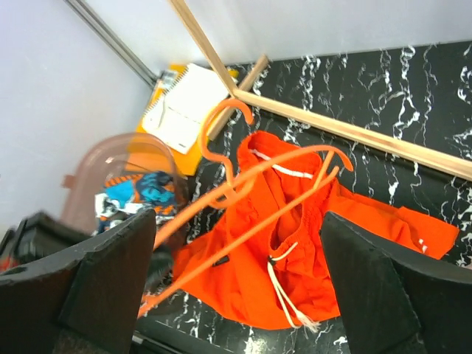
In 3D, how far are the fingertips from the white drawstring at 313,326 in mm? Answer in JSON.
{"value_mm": 393}
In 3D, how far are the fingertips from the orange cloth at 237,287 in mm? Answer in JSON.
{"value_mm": 449}
